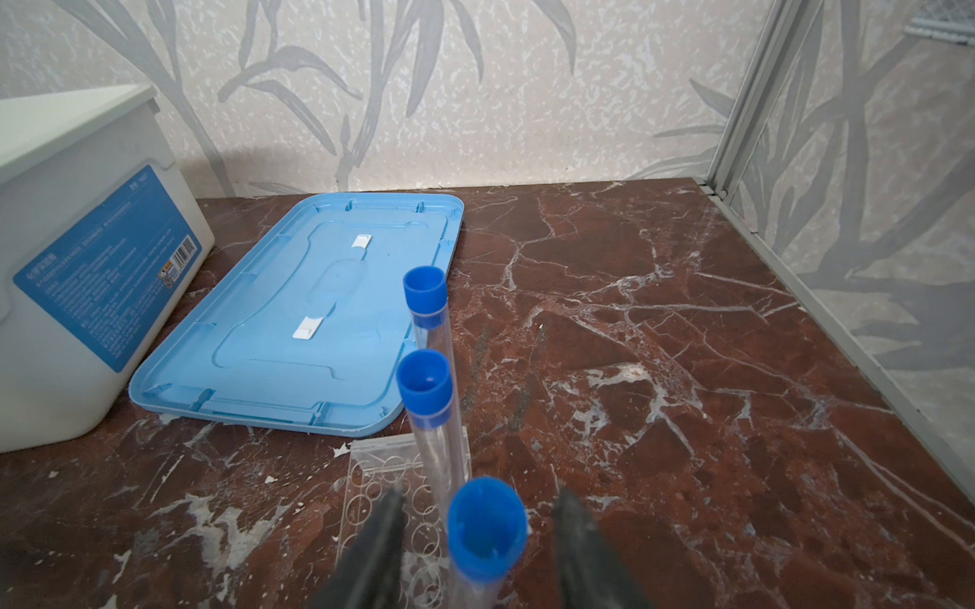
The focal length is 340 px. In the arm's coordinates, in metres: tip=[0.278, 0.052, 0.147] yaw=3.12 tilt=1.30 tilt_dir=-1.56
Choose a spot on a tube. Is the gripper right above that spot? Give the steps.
Tube: pixel (424, 381)
Where the gripper would land: (470, 503)
Offset right in the image ≈ -0.012 m
Offset up in the image ≈ 0.025 m
Image right, in the arm's axes = (cos(yaw), sin(yaw)) = (cos(3.12), sin(3.12)) = (-1.000, 0.022)
Image up, in the arm's axes = (-sin(yaw), cos(yaw)) = (-0.022, -1.000)
Move = offset right × image right + offset up × image up = -0.012 × (-1.000, 0.022) + 0.025 × (-0.022, -1.000) = (0.011, -0.025) m
New position = tip + move = (0.278, 0.052) + (0.011, -0.025) = (0.289, 0.027) m
Distance to move = √(0.011² + (-0.025)²) = 0.027 m
Lined up (within 0.02 m)? 0.027 ≥ 0.02, so no
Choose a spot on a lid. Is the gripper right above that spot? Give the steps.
Lid: pixel (282, 353)
Where the gripper would land: (470, 503)
Offset right in the image ≈ -0.186 m
Offset up in the image ≈ 0.172 m
Image right, in the arm's axes = (cos(yaw), sin(yaw)) = (cos(3.12), sin(3.12)) = (-1.000, 0.022)
Image up, in the arm's axes = (-sin(yaw), cos(yaw)) = (-0.022, -1.000)
Move = offset right × image right + offset up × image up = -0.186 × (-1.000, 0.022) + 0.172 × (-0.022, -1.000) = (0.182, -0.176) m
New position = tip + move = (0.278, 0.052) + (0.182, -0.176) = (0.460, -0.124) m
Distance to move = √(0.182² + (-0.176)²) = 0.253 m
Lined up (within 0.02 m)? 0.253 ≥ 0.02, so no
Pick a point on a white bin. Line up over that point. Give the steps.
White bin: pixel (106, 237)
Where the gripper would land: (470, 503)
Offset right in the image ≈ -0.325 m
Offset up in the image ≈ 0.227 m
Image right, in the arm's axes = (cos(yaw), sin(yaw)) = (cos(3.12), sin(3.12)) = (-1.000, 0.022)
Image up, in the arm's axes = (-sin(yaw), cos(yaw)) = (-0.022, -1.000)
Move = offset right × image right + offset up × image up = -0.325 × (-1.000, 0.022) + 0.227 × (-0.022, -1.000) = (0.320, -0.234) m
New position = tip + move = (0.278, 0.052) + (0.320, -0.234) = (0.598, -0.182) m
Distance to move = √(0.320² + (-0.234)²) = 0.396 m
Already lined up (within 0.02 m)? 0.396 ≥ 0.02, so no
